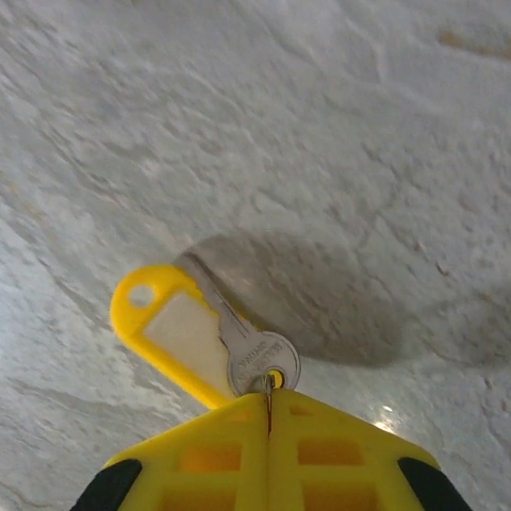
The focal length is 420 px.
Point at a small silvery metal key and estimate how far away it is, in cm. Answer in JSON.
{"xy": [257, 351], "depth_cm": 10.4}
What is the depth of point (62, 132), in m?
0.103
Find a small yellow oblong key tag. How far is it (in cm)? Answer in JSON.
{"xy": [162, 318], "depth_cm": 10.3}
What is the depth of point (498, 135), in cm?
8.3
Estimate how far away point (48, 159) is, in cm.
10.6
